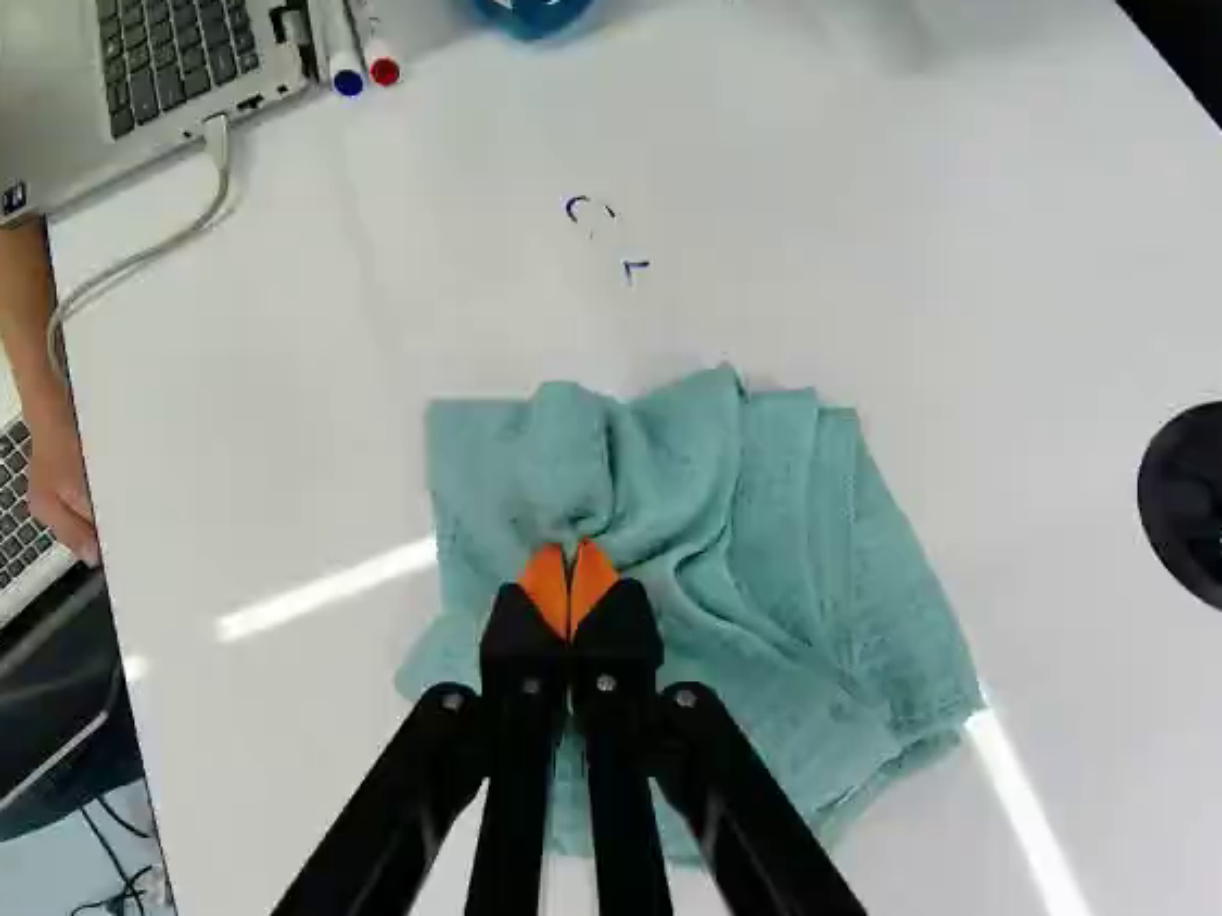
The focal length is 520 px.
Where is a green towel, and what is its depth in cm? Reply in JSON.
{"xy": [743, 504], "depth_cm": 20.0}
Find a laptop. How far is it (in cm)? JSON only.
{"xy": [120, 37], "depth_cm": 31.6}
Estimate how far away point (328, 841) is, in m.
0.09
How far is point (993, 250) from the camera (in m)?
0.23
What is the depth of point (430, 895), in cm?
21.3
